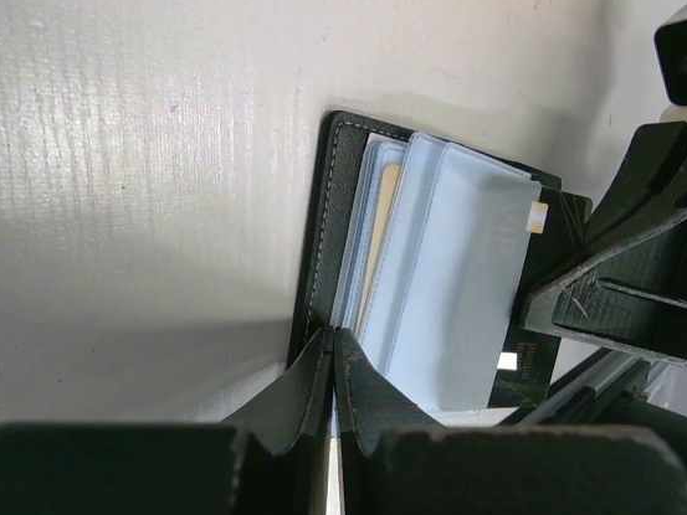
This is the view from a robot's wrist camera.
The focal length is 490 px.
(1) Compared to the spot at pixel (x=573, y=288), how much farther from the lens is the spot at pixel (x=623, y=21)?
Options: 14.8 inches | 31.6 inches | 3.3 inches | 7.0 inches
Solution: 3.3 inches
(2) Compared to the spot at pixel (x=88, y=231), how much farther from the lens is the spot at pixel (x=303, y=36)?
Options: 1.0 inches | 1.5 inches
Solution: 1.0 inches
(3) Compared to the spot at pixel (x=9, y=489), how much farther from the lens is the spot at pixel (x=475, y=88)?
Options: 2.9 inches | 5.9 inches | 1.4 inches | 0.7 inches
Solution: 5.9 inches
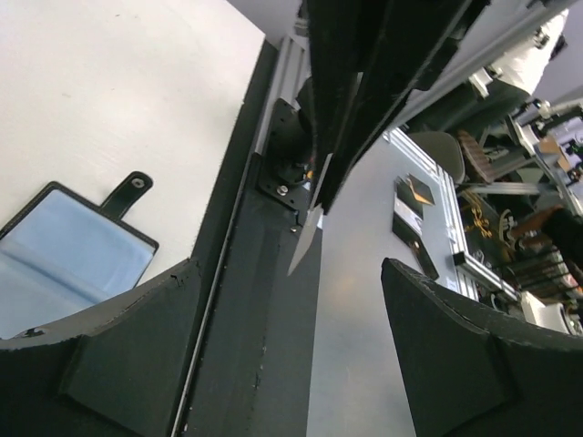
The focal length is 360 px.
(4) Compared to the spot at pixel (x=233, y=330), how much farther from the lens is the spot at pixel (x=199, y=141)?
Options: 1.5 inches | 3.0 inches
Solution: 3.0 inches
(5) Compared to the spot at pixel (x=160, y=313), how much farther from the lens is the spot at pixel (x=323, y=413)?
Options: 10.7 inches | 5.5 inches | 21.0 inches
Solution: 10.7 inches
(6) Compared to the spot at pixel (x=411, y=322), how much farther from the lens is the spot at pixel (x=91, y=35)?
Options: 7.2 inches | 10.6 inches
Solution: 10.6 inches
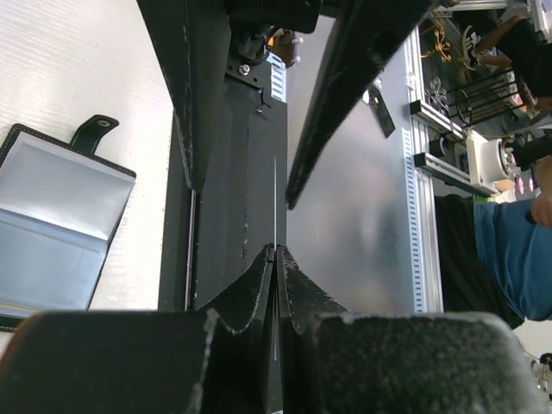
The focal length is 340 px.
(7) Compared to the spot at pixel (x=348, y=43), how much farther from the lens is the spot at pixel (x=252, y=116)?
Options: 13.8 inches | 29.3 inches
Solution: 13.8 inches
